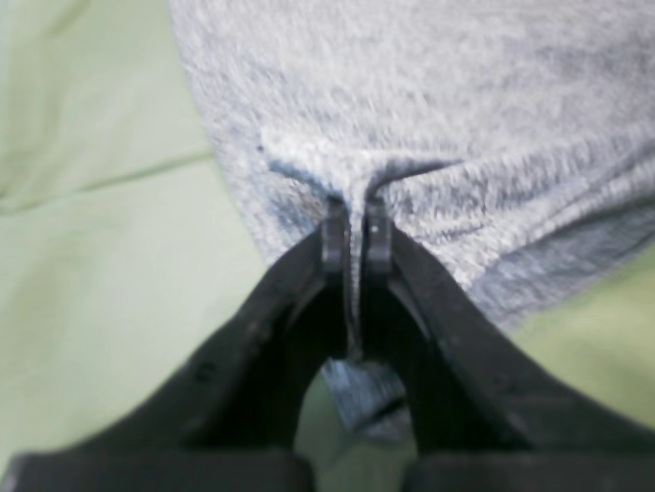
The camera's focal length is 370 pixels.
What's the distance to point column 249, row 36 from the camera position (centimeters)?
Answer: 20.5 cm from the camera.
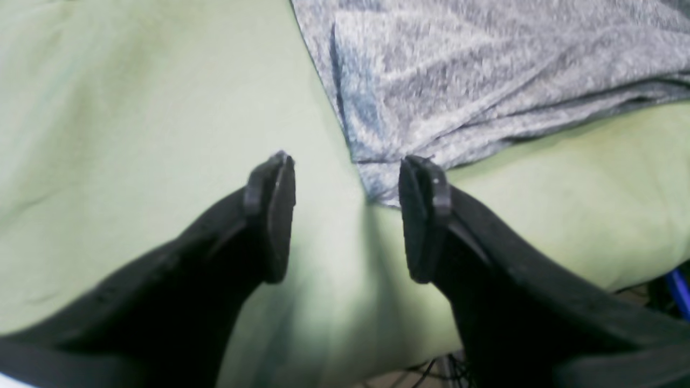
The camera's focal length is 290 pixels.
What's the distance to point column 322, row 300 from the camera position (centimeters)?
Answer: 14.0 cm from the camera.
